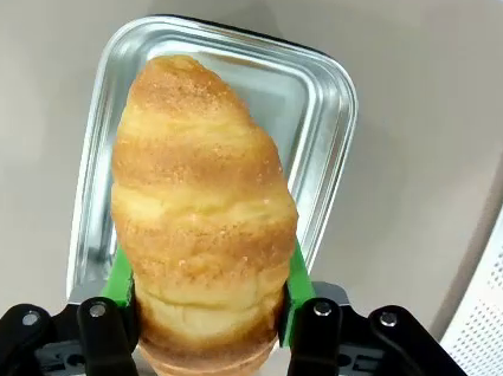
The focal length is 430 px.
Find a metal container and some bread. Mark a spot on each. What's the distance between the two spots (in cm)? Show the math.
Metal container: at (300, 94), depth ≈ 24.8 cm
Bread: at (205, 208), depth ≈ 10.0 cm
Gap across the image ≈ 6.5 cm
Depth gap = 24.8 - 10.0 = 14.8 cm
Distance = √(gap across the image² + depth gap²) = √(6.5² + 14.8²) = 16.2 cm
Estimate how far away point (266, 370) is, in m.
0.296
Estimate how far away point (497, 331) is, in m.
0.284
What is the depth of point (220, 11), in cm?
24.5
